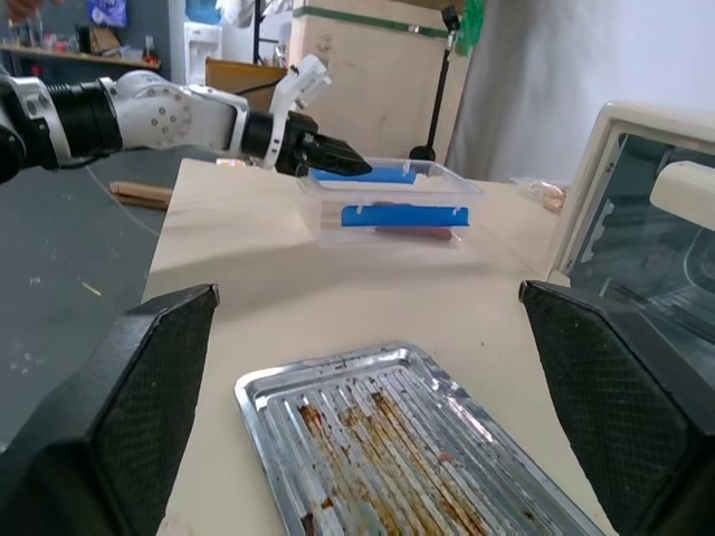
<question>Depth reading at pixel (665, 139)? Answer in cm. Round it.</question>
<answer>30 centimeters.</answer>
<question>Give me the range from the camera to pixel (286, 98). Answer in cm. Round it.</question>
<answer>45 centimeters.</answer>
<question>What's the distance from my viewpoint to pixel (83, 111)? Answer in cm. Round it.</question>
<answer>35 centimeters.</answer>
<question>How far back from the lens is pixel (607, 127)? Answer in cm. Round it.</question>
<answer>34 centimeters.</answer>
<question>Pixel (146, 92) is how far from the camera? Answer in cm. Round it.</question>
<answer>37 centimeters.</answer>
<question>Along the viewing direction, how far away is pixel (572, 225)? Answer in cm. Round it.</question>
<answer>38 centimeters.</answer>
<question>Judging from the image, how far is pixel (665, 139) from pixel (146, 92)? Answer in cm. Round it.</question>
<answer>40 centimeters.</answer>
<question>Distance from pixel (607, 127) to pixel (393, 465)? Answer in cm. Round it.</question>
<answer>29 centimeters.</answer>
